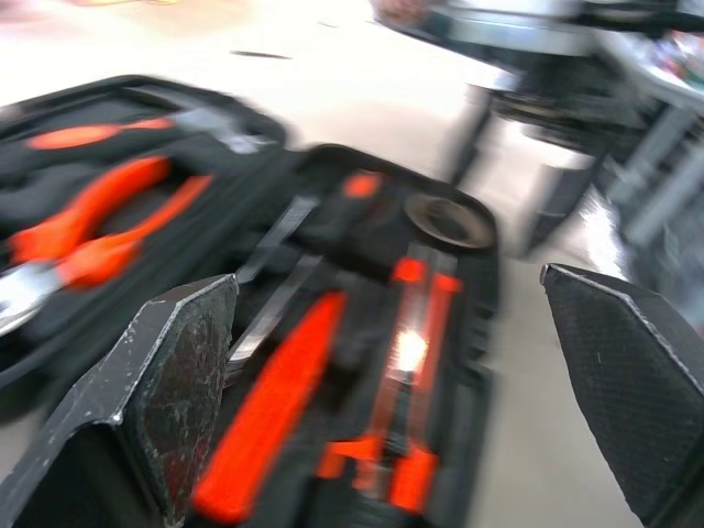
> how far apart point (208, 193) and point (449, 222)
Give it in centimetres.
13.8 cm
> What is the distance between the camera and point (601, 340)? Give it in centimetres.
7.6 cm
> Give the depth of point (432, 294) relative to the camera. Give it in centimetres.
21.0 cm
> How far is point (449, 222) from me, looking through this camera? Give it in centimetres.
26.2 cm
